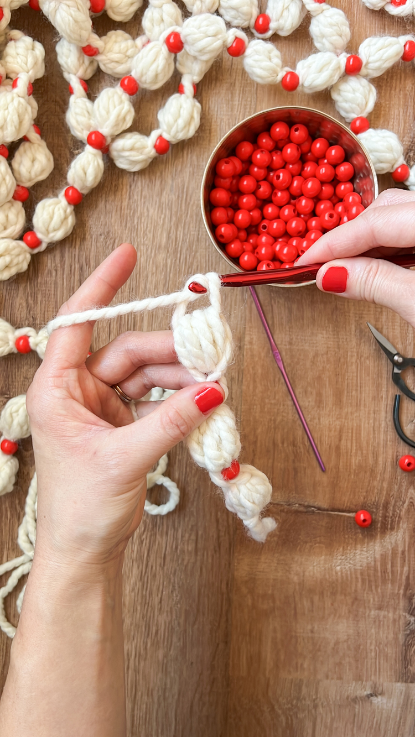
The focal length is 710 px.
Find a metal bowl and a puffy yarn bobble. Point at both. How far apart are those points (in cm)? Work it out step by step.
Metal bowl: pixel (315, 130), depth ~ 50.1 cm
Puffy yarn bobble: pixel (248, 500), depth ~ 40.7 cm
Offset in the image plane ~ 24.9 cm
Depth offset = 50.1 - 40.7 = 9.4 cm
Straight-line distance = sqrt(offset in the image plane**2 + depth offset**2) = sqrt(24.9**2 + 9.4**2) = 26.6 cm
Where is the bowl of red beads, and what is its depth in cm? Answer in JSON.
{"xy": [282, 186], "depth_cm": 51.1}
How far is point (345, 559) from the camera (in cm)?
50.0
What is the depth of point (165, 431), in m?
0.37
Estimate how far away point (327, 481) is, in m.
0.50
